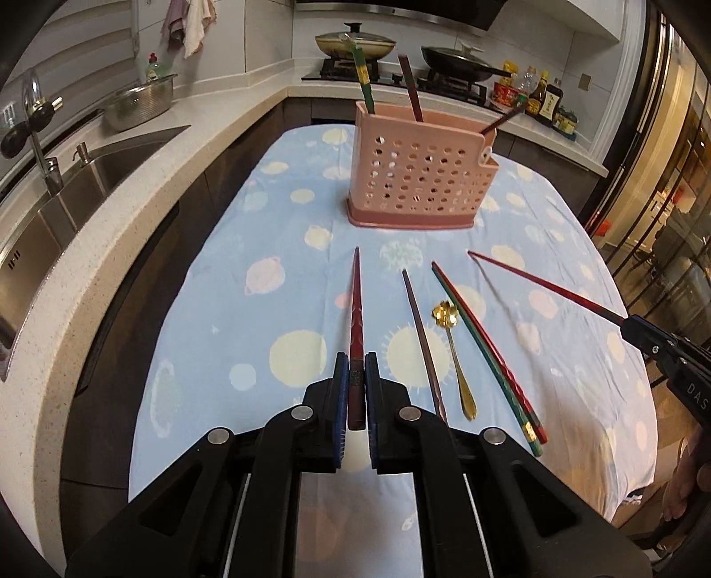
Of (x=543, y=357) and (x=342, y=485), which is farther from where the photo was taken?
(x=543, y=357)

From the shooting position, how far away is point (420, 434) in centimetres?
6.2

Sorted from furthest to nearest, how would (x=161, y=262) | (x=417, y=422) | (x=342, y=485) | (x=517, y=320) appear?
(x=161, y=262) > (x=517, y=320) > (x=342, y=485) > (x=417, y=422)

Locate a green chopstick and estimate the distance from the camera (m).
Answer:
(487, 354), 0.243 m

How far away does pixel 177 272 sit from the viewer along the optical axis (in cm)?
36.3

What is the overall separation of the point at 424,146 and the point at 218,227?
0.267 meters

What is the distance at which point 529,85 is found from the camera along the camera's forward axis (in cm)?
87.8

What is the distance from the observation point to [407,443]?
0.064 metres

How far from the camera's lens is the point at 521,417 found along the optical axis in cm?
20.2

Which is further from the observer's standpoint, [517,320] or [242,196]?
[242,196]

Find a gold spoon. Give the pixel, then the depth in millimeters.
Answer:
[453,351], 245 millimeters

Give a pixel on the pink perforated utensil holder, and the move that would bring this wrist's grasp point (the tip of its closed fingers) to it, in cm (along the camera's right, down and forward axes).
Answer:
[418,178], offset (7.1, -15.9, 15.7)

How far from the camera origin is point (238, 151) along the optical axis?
1.629 feet

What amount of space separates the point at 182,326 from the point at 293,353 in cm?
11.8

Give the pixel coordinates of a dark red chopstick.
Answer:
[356,311]

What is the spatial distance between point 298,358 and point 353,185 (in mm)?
209

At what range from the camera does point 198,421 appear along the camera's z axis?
0.179m

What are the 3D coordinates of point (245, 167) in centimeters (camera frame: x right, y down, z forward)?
(-25.7, -28.0, 55.5)

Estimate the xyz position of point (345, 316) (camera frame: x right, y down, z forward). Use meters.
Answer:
(-0.010, 0.027, 0.257)

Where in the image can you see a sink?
(80, 187)

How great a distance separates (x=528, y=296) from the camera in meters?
0.297

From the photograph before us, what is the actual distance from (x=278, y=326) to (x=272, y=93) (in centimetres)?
68.2

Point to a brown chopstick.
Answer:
(422, 343)
